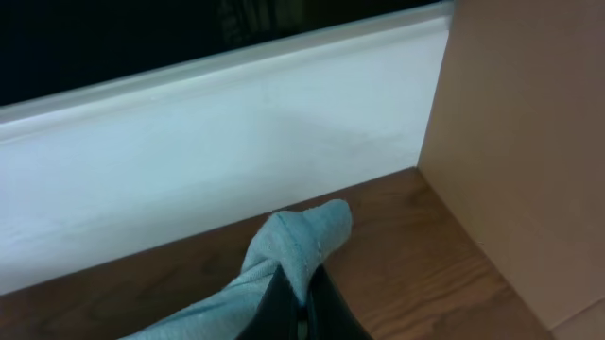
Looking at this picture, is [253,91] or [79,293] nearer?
[253,91]

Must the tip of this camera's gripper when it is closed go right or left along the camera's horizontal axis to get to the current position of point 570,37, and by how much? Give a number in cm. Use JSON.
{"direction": "right", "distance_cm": 31.6}

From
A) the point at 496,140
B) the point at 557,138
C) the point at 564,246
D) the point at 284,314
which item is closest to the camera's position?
the point at 284,314

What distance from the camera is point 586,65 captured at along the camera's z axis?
1.136 feet

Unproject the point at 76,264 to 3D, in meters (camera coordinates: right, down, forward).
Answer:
(-0.489, 0.211, 0.663)

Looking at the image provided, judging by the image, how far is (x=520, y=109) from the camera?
17.44 inches

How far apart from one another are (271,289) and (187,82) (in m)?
0.453

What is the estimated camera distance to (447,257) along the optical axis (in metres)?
0.619

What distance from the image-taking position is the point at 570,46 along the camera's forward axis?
0.357m

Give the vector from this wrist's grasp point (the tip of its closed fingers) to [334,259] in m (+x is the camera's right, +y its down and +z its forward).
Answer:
(0.072, 0.155, 0.548)

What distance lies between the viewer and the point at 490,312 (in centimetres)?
54.3

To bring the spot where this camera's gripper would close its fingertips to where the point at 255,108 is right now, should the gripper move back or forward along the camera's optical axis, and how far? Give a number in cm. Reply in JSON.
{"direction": "forward", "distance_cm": 43.0}

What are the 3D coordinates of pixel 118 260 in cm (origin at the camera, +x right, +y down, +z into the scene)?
(-40.9, 20.7, 68.8)

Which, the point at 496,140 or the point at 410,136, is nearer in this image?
the point at 496,140

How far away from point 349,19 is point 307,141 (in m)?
0.232

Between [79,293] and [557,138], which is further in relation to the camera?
[79,293]

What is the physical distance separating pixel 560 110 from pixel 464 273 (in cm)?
34.6

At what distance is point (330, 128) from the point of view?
0.608m

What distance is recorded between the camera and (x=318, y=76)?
20.46 inches

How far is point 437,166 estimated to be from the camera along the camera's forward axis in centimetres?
69.2

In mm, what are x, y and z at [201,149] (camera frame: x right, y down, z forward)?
(-176, -34, 550)

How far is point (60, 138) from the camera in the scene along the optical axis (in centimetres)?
46.0

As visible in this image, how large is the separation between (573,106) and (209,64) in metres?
0.494

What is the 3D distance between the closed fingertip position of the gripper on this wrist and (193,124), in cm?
46.5

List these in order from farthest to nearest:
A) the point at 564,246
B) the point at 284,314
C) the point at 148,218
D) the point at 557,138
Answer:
the point at 148,218 > the point at 564,246 > the point at 557,138 > the point at 284,314

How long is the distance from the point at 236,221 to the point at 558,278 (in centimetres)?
60.5

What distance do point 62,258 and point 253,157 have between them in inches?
18.08
